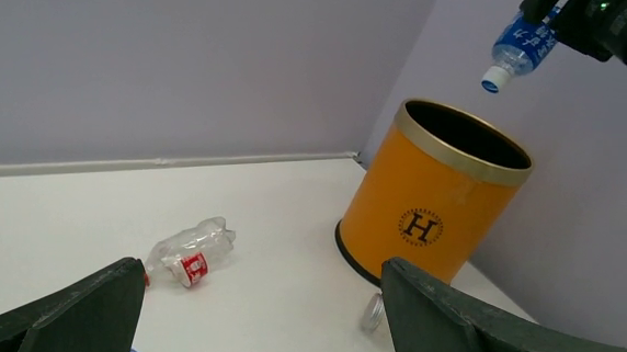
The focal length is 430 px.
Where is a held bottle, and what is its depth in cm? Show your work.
Pixel: (520, 46)
Edges: (512, 23), (548, 51)
Size in the image = √((548 − 512)² + (51 − 23)²) = 46 px
Real size ≈ 5.3 cm
Depth = focal length × real size ÷ size in the image = 430 × 5.3 ÷ 46 = 49.5 cm
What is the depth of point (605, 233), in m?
0.718
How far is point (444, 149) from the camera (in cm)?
58.0
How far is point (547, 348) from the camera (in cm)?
6.9
